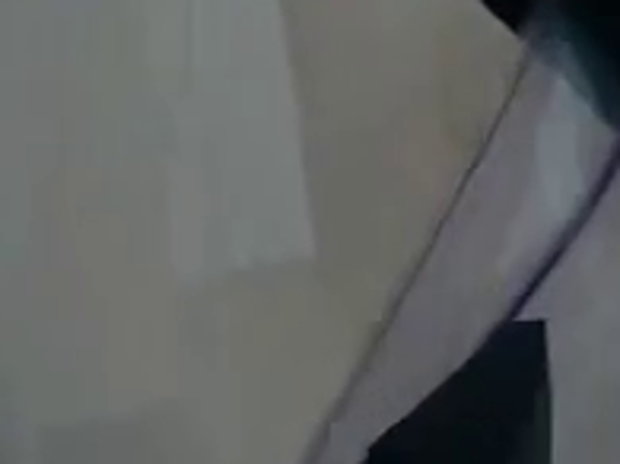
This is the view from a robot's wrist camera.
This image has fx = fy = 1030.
Checking: how far is the point at [112, 459] from my camera right now, in mm? Leave out the unit.
=> 317
Checking: how far is the point at [529, 354] from my camera right now, in mm? Leave out the unit.
=> 91
Checking: how far is the point at [182, 259] from my camera right now, in mm? Leave out the unit.
=> 319
Checking: how far is the point at [93, 249] from my camera right now, in mm? Leave out the unit.
=> 327
Checking: how far is the point at [93, 157] from my camera right now, in mm? Leave out the unit.
=> 331
Checking: how far is the point at [1, 274] from my camera right now, in mm? Leave out the unit.
=> 333
